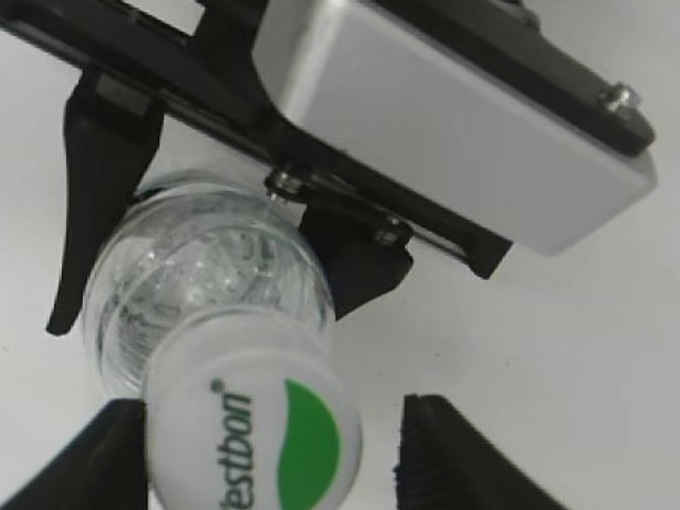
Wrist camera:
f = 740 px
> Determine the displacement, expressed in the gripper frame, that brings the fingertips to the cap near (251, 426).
Should be 0.4 cm to the left, 1.5 cm up and 1.4 cm back.
